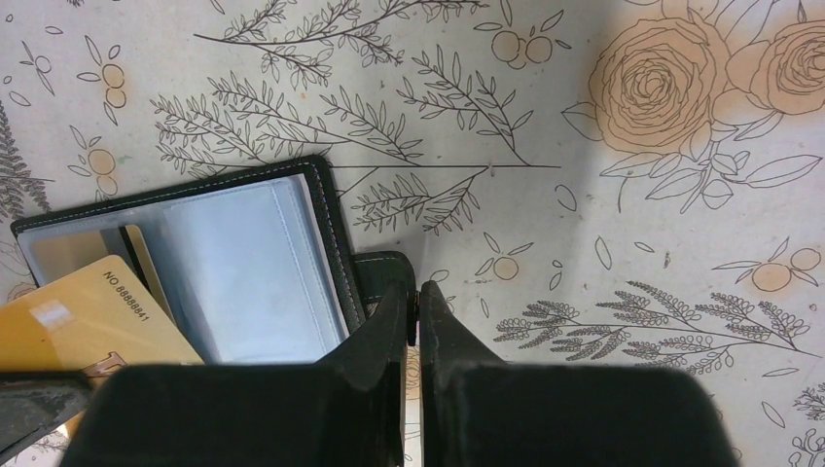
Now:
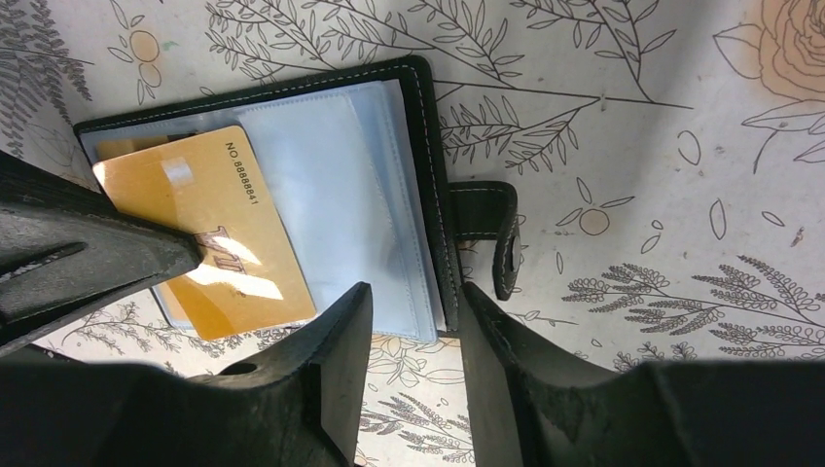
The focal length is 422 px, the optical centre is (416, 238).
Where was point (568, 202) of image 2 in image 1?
[481, 254]
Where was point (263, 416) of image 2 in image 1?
on the gripper
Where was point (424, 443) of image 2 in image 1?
out of view
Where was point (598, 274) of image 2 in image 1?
[519, 314]
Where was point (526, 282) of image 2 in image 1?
hidden
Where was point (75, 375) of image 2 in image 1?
on the gripper
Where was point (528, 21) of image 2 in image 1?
[421, 114]
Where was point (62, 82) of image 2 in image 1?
[24, 199]
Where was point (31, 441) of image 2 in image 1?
on the gripper
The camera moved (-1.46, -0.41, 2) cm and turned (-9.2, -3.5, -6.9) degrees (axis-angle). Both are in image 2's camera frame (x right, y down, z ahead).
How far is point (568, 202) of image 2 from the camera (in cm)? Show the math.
Match in image 1: (481, 254)
Lens distortion: small
With the camera's turn undone = (481, 254) rotated by (9.2, 3.5, 6.9) degrees = (510, 195)
Parallax in x = 510 − 568 = -58 px
Pixels from centre = 510 − 416 = 94 px
Depth = (focal length × move right − pixels from centre × move ahead) / parallax = (422 × (-1.46) − 94 × 2) / (-58) = (-616.12 − 188) / (-58) = -804.12 / (-58) = 13.9 cm
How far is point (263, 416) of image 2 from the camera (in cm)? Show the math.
Match in image 1: it moves with the camera, so can't triangulate
Depth by eye ≈ 4.8 cm
